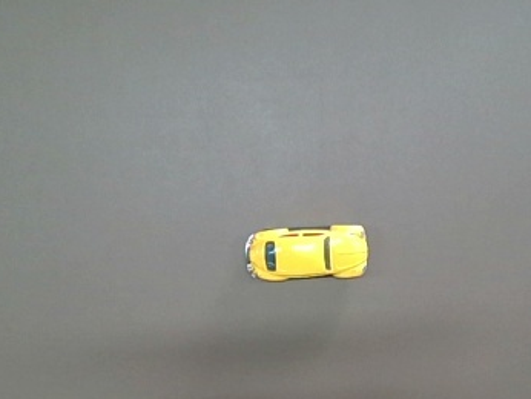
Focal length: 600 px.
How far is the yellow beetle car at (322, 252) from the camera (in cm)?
53.1
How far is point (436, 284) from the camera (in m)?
0.56
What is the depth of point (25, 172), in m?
0.53
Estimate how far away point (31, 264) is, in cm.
54.4
